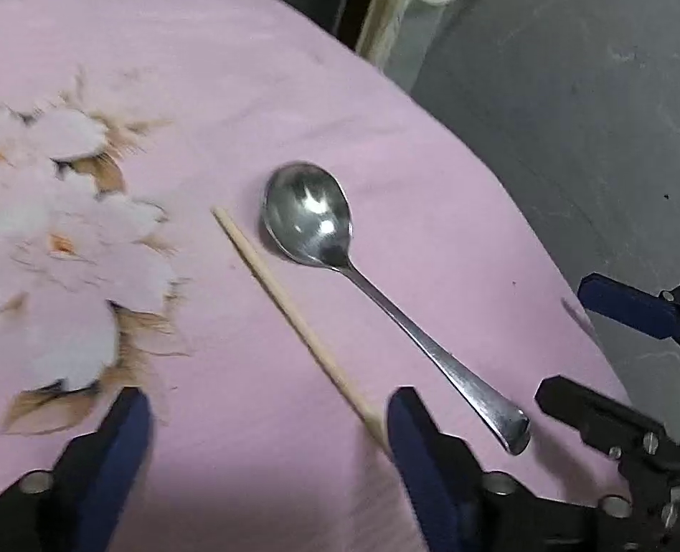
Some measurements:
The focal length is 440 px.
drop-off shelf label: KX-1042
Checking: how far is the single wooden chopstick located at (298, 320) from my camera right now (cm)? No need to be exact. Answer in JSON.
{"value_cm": 16}

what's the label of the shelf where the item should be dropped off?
the drop-off shelf label is KX-1042.

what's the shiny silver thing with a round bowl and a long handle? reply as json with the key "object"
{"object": "spoon"}

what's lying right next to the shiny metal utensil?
a thin wooden stick

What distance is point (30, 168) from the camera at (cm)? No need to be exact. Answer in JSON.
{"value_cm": 16}

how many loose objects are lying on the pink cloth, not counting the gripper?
two

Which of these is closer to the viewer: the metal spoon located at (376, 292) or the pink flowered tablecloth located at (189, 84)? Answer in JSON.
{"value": "metal spoon"}

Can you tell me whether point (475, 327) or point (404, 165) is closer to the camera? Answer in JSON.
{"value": "point (475, 327)"}

